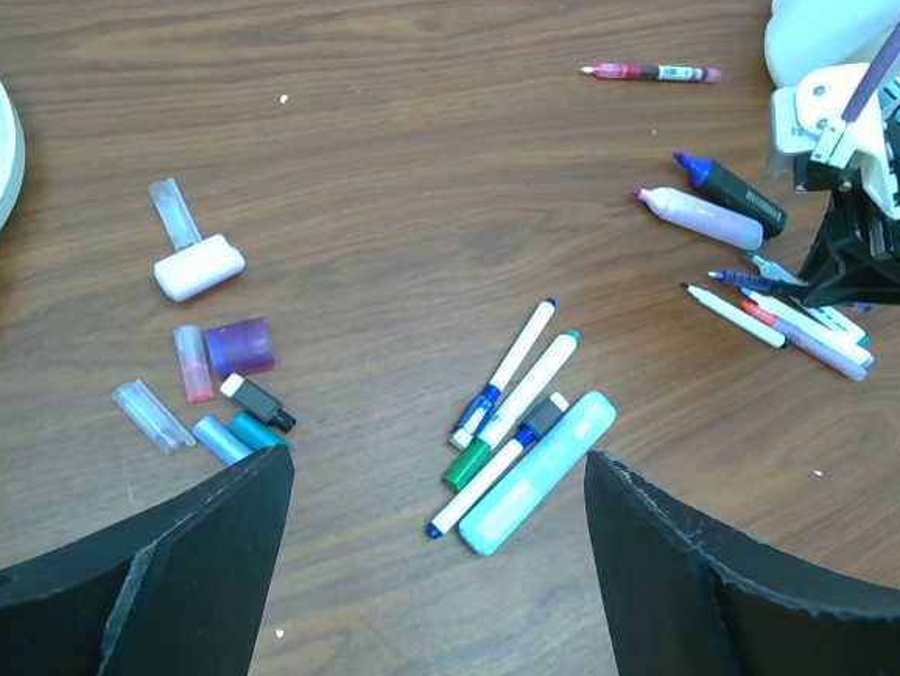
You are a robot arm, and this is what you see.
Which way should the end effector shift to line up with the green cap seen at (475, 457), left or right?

In this image, the green cap seen at (475, 457) sits on the gripper's right.

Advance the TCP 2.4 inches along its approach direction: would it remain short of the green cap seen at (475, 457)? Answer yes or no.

yes

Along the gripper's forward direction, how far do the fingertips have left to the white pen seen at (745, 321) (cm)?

The approach-axis offset between the TCP and the white pen seen at (745, 321) is 22 centimeters.

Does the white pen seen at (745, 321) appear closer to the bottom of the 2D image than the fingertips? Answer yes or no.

No.

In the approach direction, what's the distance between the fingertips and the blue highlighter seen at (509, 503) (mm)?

The forward distance from the fingertips along the tool axis to the blue highlighter seen at (509, 503) is 80 millimeters.

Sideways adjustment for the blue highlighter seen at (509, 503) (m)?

In the left-right direction, the blue highlighter seen at (509, 503) is displaced from the claw by 0.03 meters right.

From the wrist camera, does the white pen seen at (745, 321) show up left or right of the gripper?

The side of the gripper that the white pen seen at (745, 321) is on is the right.

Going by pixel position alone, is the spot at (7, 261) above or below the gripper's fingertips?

The spot at (7, 261) appears above the gripper's fingertips in the photo.

